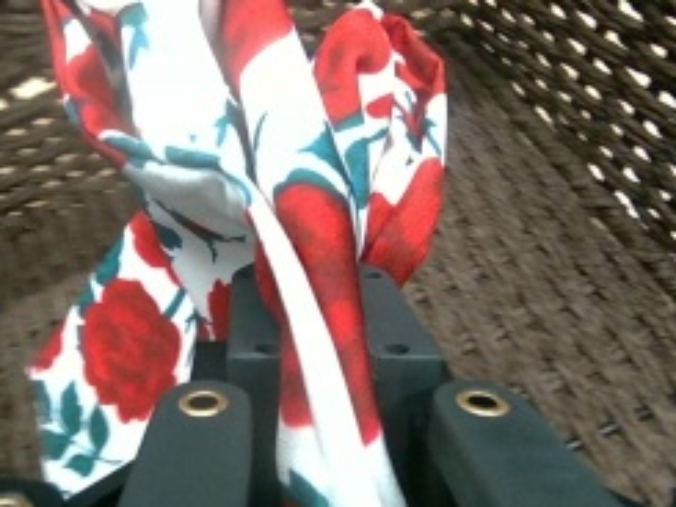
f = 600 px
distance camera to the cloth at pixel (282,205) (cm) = 8.8
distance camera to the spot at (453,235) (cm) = 24.5
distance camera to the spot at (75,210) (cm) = 26.7
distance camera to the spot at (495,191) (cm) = 25.4
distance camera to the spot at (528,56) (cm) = 25.6
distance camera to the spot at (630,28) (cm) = 20.2
